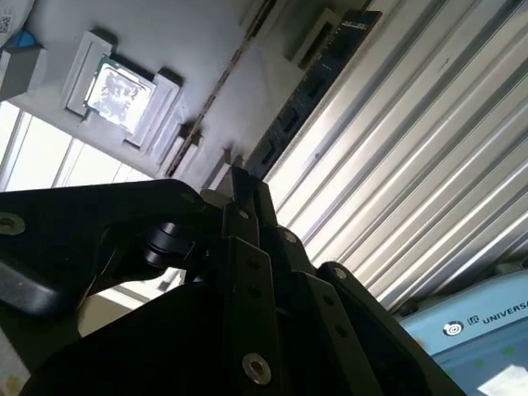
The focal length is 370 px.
Query: How broad is the square silver processor chip? Measure in millimeters. Answer in JSON.
Result: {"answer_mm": 36}
